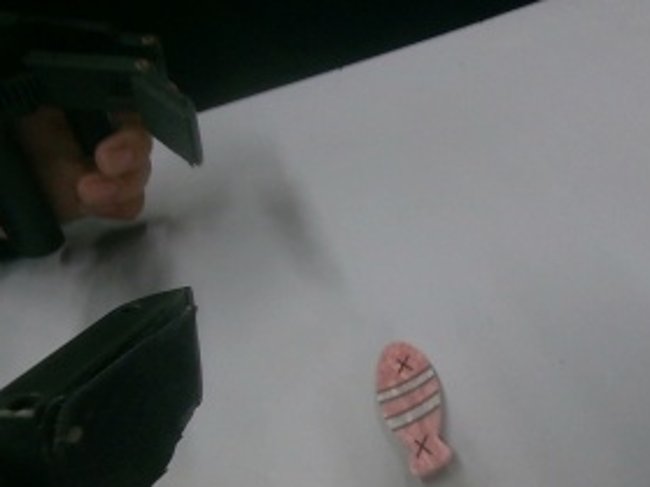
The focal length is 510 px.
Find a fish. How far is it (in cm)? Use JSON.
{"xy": [408, 385], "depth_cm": 19.5}
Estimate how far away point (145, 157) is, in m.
0.24
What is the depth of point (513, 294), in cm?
21.9
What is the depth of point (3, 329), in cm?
26.1
